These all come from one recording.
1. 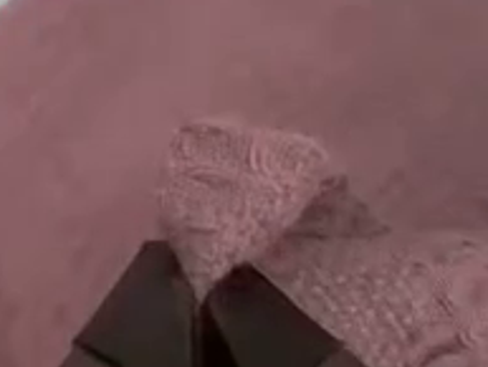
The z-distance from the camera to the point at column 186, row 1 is 18.6 cm.
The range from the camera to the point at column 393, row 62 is 19.4 cm.
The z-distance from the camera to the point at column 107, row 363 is 7.1 cm.
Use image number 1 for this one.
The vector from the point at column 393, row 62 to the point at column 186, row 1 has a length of 4.9 cm.
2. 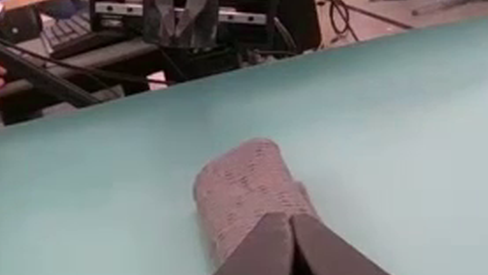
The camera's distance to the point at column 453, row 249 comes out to 39.6 cm.
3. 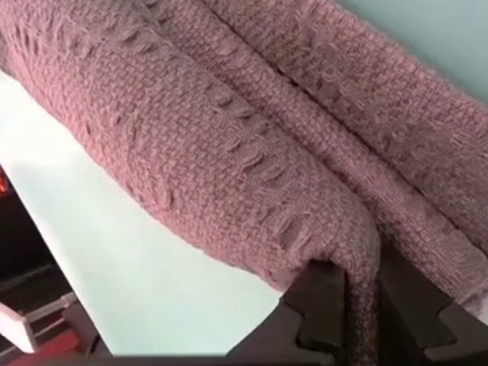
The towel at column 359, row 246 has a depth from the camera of 9.3 cm.
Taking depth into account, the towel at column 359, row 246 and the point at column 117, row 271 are 28.7 cm apart.
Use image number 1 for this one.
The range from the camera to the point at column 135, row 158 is 17.9 cm.
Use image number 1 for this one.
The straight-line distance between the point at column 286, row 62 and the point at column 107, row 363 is 12.7 cm.
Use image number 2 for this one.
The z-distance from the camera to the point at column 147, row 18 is 55.7 cm.
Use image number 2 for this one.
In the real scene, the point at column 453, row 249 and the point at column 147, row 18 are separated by 34.7 cm, point to point.
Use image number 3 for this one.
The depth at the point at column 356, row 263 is 9.1 cm.
